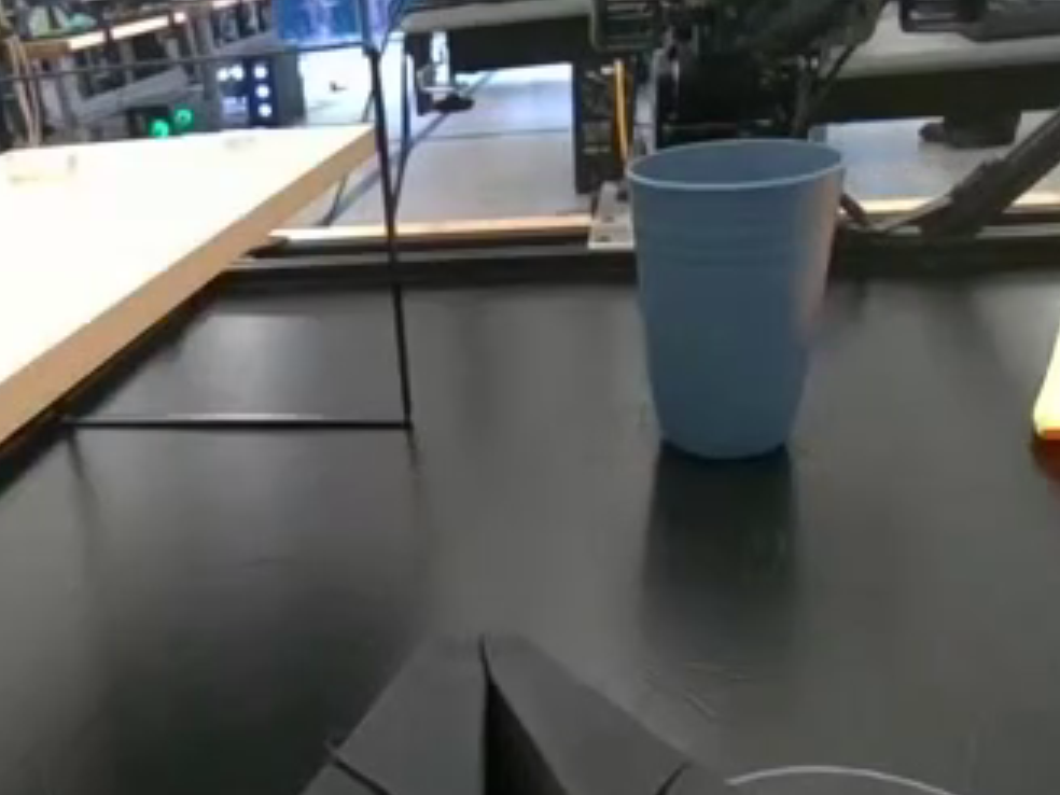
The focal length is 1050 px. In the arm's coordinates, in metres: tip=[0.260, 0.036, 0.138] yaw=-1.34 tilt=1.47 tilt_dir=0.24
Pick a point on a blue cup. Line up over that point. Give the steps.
Blue cup: at (738, 198)
Spot straight below the gripper: below the image
Offset right in the image: about 0.122 m
Offset up in the image: about 0.311 m
Image right, in the arm's axes = (cos(yaw), sin(yaw)) = (cos(-1.34), sin(-1.34)) = (0.229, -0.973)
Image up, in the arm's axes = (-sin(yaw), cos(yaw)) = (0.973, 0.229)
Move = offset right * image right + offset up * image up = 0.122 * (0.229, -0.973) + 0.311 * (0.973, 0.229) = (0.331, -0.047) m
Goal = tip + move = (0.260, 0.036) + (0.331, -0.047) = (0.591, -0.011) m
Length of the move = sqrt(0.331^2 + (-0.047)^2) = 0.334 m
Lined up to begin with (within 0.02 m)? 0.334 >= 0.02, so no
